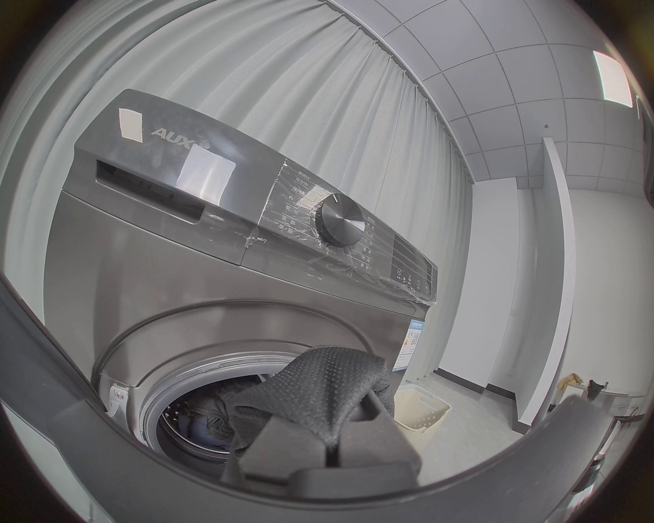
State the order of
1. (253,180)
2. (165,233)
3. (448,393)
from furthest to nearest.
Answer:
(448,393), (253,180), (165,233)

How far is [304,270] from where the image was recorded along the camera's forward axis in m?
0.184

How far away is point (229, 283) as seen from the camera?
0.149 metres

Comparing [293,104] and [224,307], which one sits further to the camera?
[293,104]

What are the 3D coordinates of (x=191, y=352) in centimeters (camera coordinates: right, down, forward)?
(-13.6, 9.3, 14.0)

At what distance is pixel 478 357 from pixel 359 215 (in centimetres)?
250.2

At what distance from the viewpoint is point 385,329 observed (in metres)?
0.269

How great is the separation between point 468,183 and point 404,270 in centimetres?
292.0

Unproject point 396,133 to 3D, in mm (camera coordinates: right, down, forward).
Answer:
(499, -894, 1043)

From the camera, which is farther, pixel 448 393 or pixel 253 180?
pixel 448 393

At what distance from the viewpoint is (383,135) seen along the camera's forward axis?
3.173 ft

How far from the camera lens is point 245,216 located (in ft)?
0.466

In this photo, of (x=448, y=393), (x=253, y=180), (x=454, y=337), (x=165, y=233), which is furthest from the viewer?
(x=454, y=337)

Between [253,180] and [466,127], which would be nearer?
[253,180]

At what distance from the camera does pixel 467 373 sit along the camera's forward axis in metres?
1.537

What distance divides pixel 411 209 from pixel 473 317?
1726 mm

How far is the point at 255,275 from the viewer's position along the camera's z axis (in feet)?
0.524

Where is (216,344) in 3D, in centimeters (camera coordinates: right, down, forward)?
(-11.2, 8.6, 15.3)

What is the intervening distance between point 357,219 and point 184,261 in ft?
0.598

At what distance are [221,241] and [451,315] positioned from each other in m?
2.368

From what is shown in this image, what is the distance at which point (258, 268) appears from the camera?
0.160m

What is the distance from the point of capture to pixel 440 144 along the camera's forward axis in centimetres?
147.4

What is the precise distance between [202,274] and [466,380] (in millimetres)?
2660
